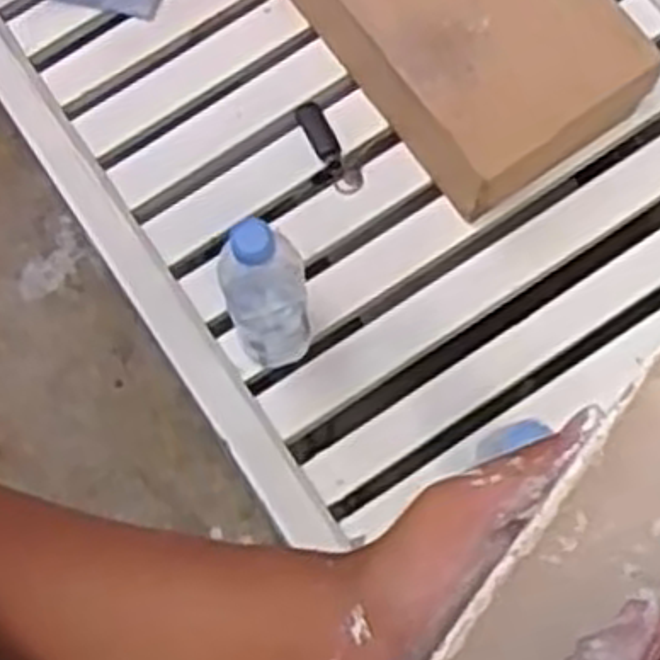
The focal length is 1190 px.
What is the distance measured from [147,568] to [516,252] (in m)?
0.758

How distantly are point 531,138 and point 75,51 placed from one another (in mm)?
485

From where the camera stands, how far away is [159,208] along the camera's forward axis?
1158 mm

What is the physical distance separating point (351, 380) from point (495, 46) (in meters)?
0.327

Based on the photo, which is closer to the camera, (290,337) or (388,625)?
(388,625)

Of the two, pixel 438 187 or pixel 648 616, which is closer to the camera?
pixel 648 616

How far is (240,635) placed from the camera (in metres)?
0.426

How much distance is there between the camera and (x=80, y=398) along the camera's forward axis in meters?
1.545

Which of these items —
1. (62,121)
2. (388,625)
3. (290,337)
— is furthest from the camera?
(62,121)

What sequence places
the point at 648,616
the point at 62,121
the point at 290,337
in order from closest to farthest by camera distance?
the point at 648,616
the point at 290,337
the point at 62,121

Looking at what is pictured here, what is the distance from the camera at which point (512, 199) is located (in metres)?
1.133

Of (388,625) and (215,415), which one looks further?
(215,415)

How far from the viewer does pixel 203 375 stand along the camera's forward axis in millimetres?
1100

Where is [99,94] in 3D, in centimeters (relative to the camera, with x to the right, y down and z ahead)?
(-23.4, -23.9, 119.5)

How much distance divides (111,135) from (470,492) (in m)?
0.853

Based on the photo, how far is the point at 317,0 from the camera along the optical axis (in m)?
1.144

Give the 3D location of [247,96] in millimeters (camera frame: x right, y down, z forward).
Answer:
(-83, -235, 1188)

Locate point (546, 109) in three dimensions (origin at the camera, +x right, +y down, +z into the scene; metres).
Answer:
(0.188, -0.192, 1.046)

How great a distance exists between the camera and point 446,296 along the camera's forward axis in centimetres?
112.7

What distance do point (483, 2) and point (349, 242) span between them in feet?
0.827

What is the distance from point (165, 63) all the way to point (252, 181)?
16.0 cm

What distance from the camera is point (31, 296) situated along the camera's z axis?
5.161ft

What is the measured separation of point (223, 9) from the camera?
121.3 cm
